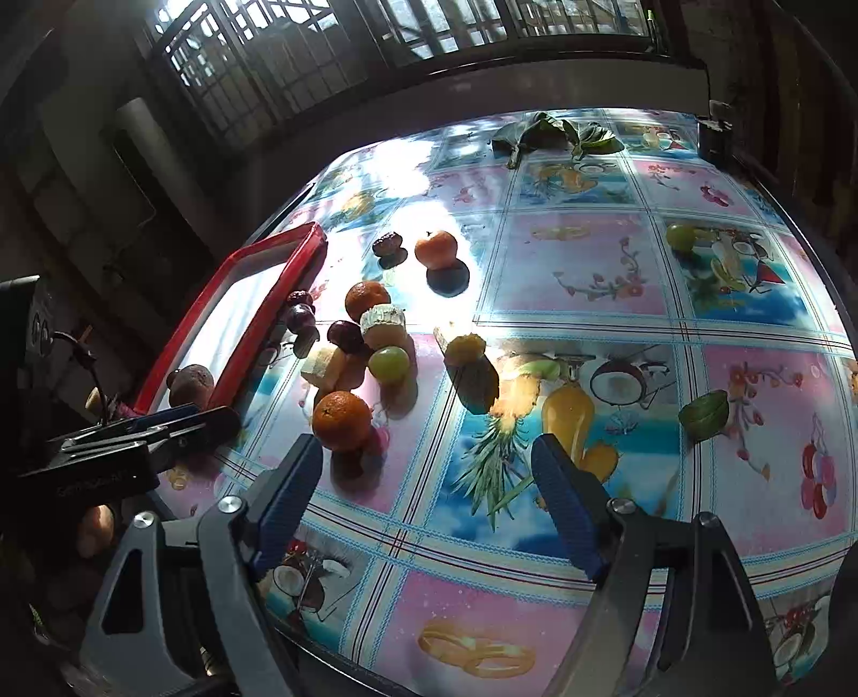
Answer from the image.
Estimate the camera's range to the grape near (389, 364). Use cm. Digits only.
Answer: 20.5
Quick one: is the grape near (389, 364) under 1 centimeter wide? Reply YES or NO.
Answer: NO
